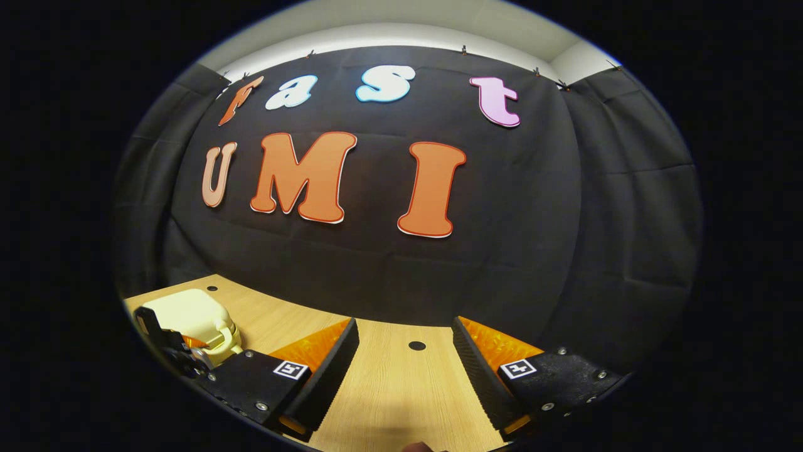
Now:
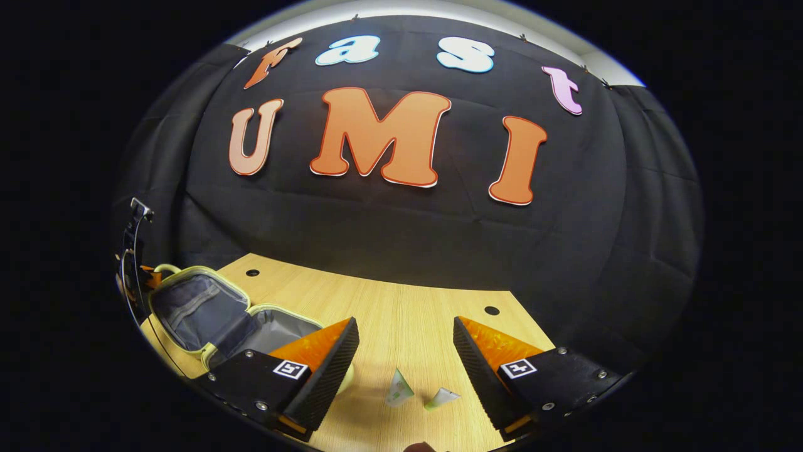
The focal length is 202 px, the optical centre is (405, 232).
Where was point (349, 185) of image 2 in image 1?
[277, 221]
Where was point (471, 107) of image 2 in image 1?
[379, 140]
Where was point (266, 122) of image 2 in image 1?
[225, 162]
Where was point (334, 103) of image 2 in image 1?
[268, 148]
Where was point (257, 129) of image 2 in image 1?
[219, 167]
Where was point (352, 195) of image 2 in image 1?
[280, 230]
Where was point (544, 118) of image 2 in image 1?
[465, 137]
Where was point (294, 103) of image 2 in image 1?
[247, 144]
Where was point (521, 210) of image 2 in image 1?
[441, 242]
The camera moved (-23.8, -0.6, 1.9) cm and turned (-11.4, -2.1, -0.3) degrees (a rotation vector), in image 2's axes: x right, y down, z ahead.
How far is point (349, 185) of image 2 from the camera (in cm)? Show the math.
Same point in image 1: (277, 221)
Lens distortion: too large to triangulate
Estimated depth: about 54.5 cm
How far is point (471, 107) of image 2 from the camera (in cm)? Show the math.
Same point in image 1: (379, 140)
Lens distortion: too large to triangulate
Estimated depth: about 44.0 cm
